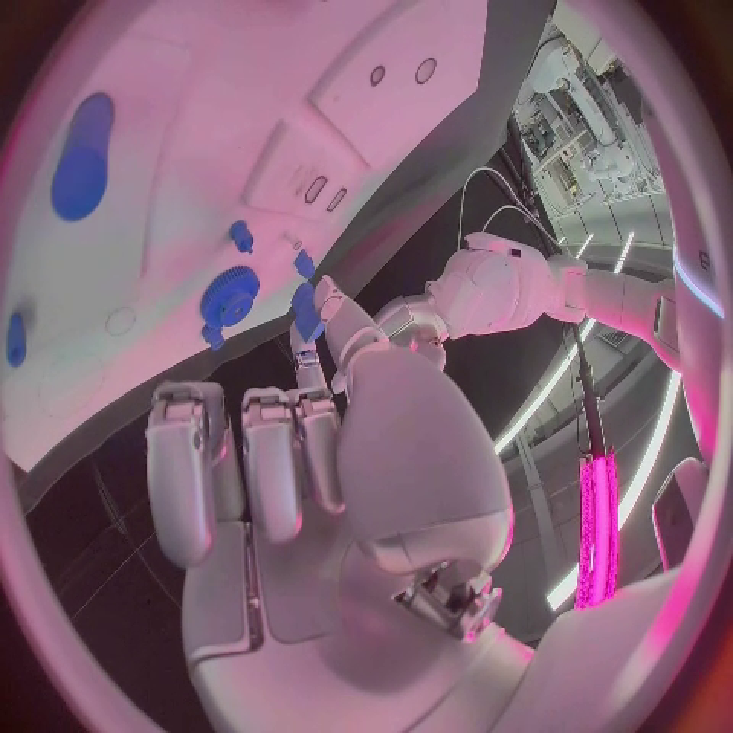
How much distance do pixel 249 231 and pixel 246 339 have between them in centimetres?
21.2

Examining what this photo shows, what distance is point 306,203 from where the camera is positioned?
0.513 feet

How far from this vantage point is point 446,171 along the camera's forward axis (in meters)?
0.31

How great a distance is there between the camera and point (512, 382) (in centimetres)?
102.8

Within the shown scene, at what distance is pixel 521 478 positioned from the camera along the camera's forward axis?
2.09m

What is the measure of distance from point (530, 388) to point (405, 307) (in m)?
1.32

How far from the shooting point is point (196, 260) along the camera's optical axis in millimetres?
115

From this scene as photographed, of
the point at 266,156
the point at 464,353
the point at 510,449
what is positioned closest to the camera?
the point at 266,156

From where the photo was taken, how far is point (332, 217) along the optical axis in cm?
20.5

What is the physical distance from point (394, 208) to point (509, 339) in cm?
102.1

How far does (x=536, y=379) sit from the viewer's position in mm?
1017

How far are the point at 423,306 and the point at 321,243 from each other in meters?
0.15

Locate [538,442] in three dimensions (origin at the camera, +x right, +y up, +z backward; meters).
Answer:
(2.658, -0.900, -2.298)

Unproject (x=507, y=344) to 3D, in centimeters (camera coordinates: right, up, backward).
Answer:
(83.5, 10.1, -98.1)

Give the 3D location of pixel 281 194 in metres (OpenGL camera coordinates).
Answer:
(-0.058, 0.104, -0.127)

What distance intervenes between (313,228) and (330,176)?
7.0 cm

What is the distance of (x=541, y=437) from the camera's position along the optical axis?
2272mm

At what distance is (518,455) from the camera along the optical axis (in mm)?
2323

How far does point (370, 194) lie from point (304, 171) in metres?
0.13

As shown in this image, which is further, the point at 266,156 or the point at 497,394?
the point at 497,394

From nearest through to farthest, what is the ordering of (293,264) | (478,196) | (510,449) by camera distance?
(293,264)
(478,196)
(510,449)

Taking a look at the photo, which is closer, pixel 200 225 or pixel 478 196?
pixel 200 225

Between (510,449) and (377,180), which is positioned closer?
(377,180)
